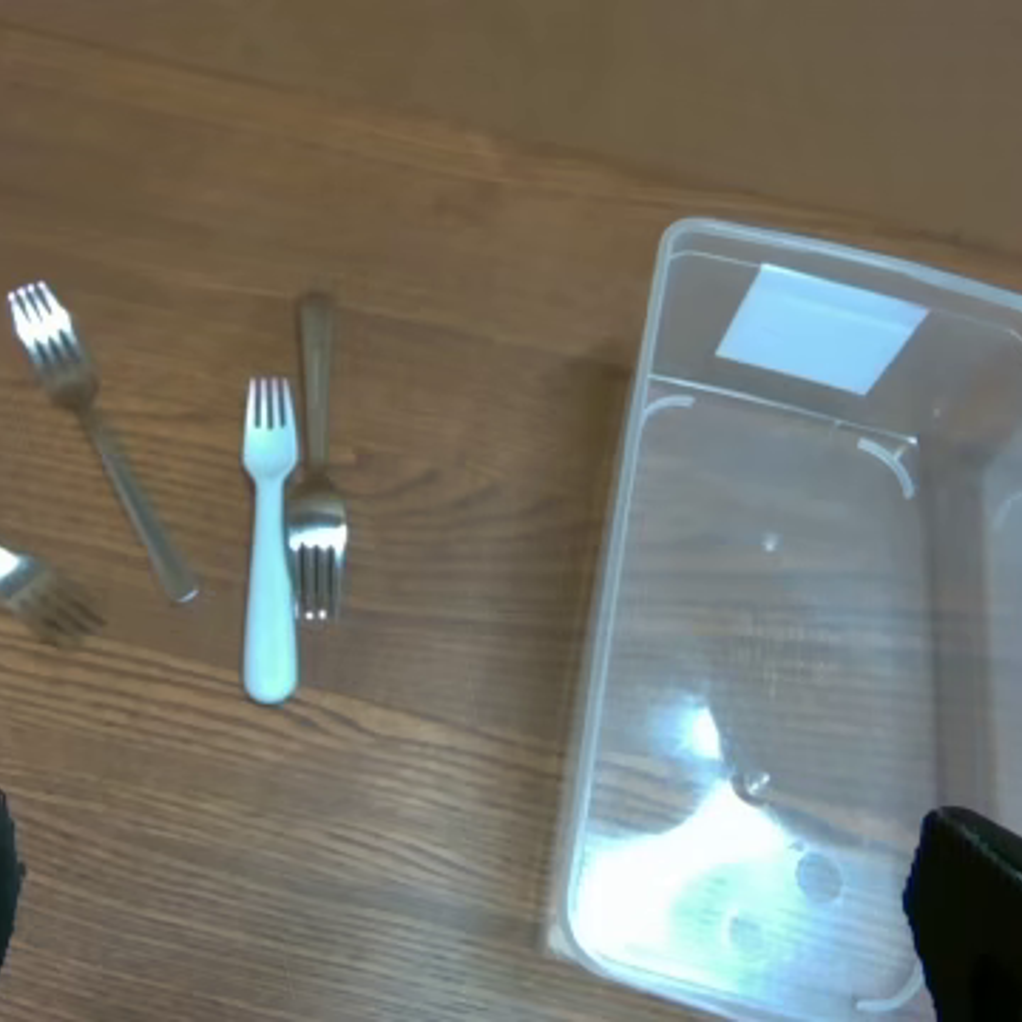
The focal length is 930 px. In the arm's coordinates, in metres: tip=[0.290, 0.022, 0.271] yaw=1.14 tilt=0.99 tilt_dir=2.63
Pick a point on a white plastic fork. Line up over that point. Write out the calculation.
White plastic fork: pixel (273, 452)
Where the gripper would land: (369, 992)
Offset right in the picture ≈ -0.059 m
Offset up in the picture ≈ 0.227 m
Picture right, in the arm's axes = (cos(yaw), sin(yaw)) = (cos(1.14), sin(1.14)) = (0.418, 0.909)
Picture up, in the arm's axes = (-sin(yaw), cos(yaw)) = (-0.909, 0.418)
Move = offset right × picture right + offset up × picture up = -0.059 × (0.418, 0.909) + 0.227 × (-0.909, 0.418) = (-0.231, 0.041) m
Goal = tip + move = (0.290, 0.022) + (-0.231, 0.041) = (0.059, 0.063) m
Length of the move = √((-0.231)² + 0.041²) = 0.235 m
Lined up to begin with (within 0.02 m)? 0.235 ≥ 0.02, so no
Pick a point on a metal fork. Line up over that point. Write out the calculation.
Metal fork: pixel (41, 316)
Where the gripper would land: (369, 992)
Offset right in the picture ≈ -0.180 m
Offset up in the picture ≈ 0.293 m
Picture right, in the arm's axes = (cos(yaw), sin(yaw)) = (cos(1.14), sin(1.14)) = (0.418, 0.909)
Picture up, in the arm's axes = (-sin(yaw), cos(yaw)) = (-0.909, 0.418)
Move = offset right × picture right + offset up × picture up = -0.180 × (0.418, 0.909) + 0.293 × (-0.909, 0.418) = (-0.342, -0.041) m
Goal = tip + move = (0.290, 0.022) + (-0.342, -0.041) = (-0.052, -0.019) m
Length of the move = √((-0.342)² + (-0.041)²) = 0.344 m
Lined up to begin with (within 0.02 m)? 0.344 ≥ 0.02, so no
